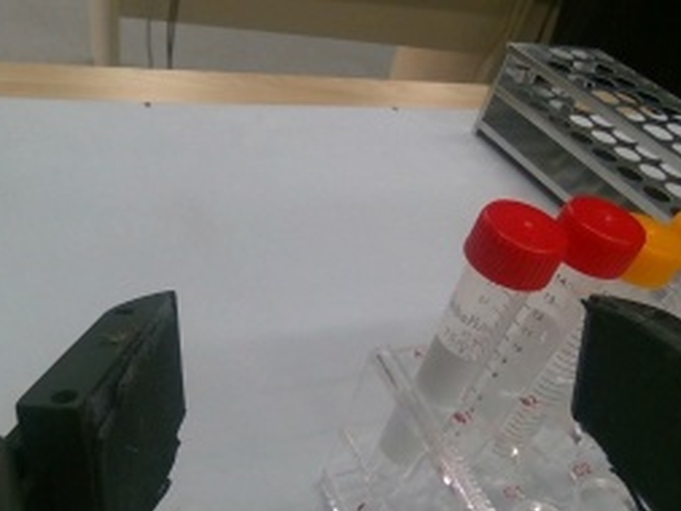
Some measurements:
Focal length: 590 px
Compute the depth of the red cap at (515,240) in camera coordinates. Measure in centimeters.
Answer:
12.5 centimeters
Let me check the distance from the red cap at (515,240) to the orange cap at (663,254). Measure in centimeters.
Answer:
5.3 centimeters
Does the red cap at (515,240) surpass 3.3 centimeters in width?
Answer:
No
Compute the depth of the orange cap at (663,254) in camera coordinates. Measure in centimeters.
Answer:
15.0 centimeters
